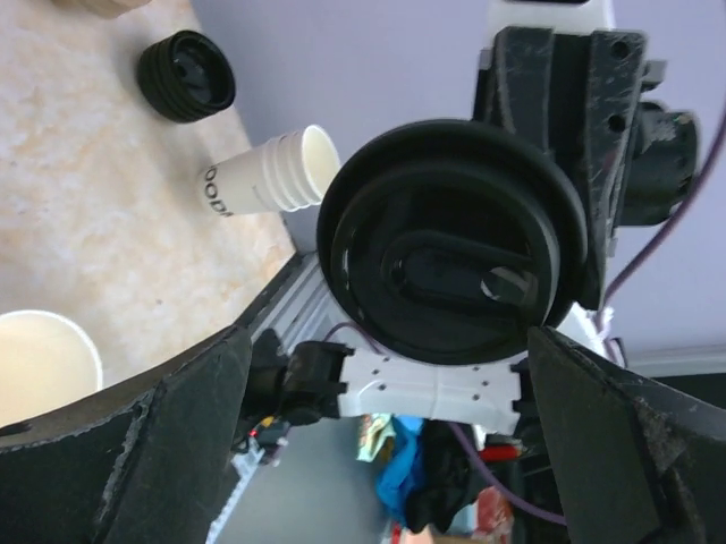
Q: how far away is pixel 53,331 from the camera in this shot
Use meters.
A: Roughly 0.324 m.
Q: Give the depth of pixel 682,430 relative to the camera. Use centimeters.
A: Roughly 6.8 cm.
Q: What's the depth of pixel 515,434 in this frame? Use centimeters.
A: Around 50.2 cm.
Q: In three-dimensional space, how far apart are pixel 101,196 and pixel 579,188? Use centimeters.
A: About 45.7 cm, straight-line.
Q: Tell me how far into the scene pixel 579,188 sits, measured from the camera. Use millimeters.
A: Looks like 175 mm.
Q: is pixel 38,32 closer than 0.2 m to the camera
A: No.
